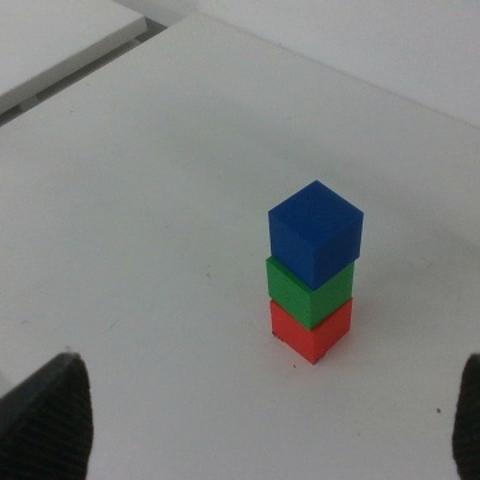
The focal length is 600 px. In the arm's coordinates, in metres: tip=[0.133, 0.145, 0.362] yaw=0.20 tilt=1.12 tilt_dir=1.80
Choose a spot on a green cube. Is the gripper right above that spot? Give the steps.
Green cube: at (310, 304)
Going straight down, the gripper lands: below the image
Gap right in the image ≈ 0.030 m
Gap up in the image ≈ 0.227 m
Image right, in the arm's axes = (cos(yaw), sin(yaw)) = (cos(0.20), sin(0.20)) = (0.980, 0.199)
Image up, in the arm's axes = (-sin(yaw), cos(yaw)) = (-0.199, 0.980)
Move = gap right × image right + gap up × image up = 0.030 × (0.980, 0.199) + 0.227 × (-0.199, 0.980) = (-0.016, 0.228) m
Goal = tip + move = (0.133, 0.145) + (-0.016, 0.228) = (0.117, 0.373) m
Length of the move = √((-0.016)² + 0.228²) = 0.229 m
Lined up (within 0.02 m)? 0.229 ≥ 0.02, so no
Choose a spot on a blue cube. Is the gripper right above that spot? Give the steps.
Blue cube: at (315, 220)
Going straight down, the gripper lands: below the image
Gap right in the image ≈ 0.035 m
Gap up in the image ≈ 0.252 m
Image right, in the arm's axes = (cos(yaw), sin(yaw)) = (cos(0.20), sin(0.20)) = (0.980, 0.199)
Image up, in the arm's axes = (-sin(yaw), cos(yaw)) = (-0.199, 0.980)
Move = gap right × image right + gap up × image up = 0.035 × (0.980, 0.199) + 0.252 × (-0.199, 0.980) = (-0.016, 0.254) m
Goal = tip + move = (0.133, 0.145) + (-0.016, 0.254) = (0.117, 0.399) m
Length of the move = √((-0.016)² + 0.254²) = 0.255 m
Lined up (within 0.02 m)? 0.255 ≥ 0.02, so no
